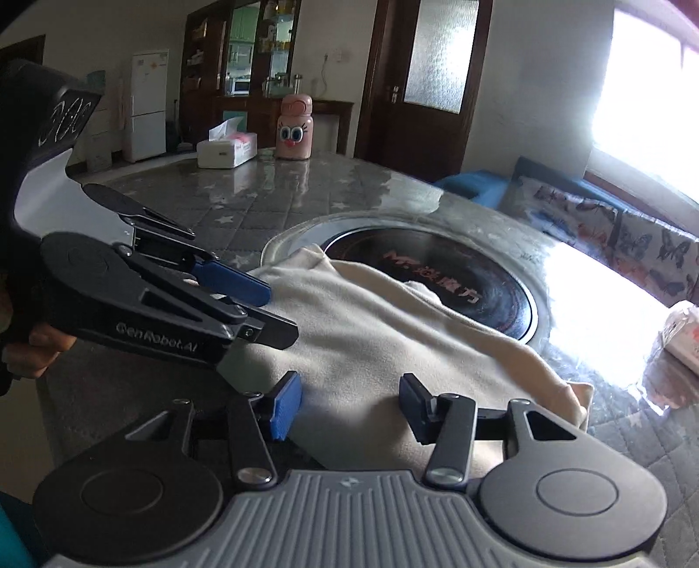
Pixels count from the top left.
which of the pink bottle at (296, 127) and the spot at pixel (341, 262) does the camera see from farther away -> The pink bottle at (296, 127).
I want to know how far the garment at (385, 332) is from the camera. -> ~0.207 m.
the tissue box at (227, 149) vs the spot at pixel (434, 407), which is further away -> The tissue box at (227, 149).
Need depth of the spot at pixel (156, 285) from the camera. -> ~0.123 m.
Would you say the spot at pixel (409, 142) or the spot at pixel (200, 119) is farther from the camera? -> The spot at pixel (200, 119).
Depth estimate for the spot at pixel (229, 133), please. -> ~0.575 m.
